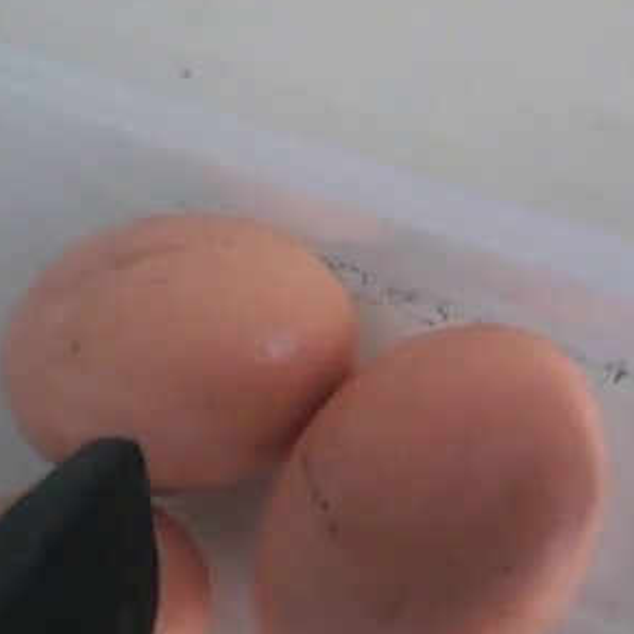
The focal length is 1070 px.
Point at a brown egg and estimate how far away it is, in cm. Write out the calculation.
Position in the image: (434, 513)
Opposite edges: (303, 435), (556, 620)
Span in pixels = sqrt((556 - 303)^2 + (620 - 435)^2) = 313 px
Real span ≈ 4.1 cm
Distance = focal length * real span / span in pixels = 1070 * 4.1 / 313 = 14.0 cm
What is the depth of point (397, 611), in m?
0.133
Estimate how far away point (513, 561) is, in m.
0.132
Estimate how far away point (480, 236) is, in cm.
18.9
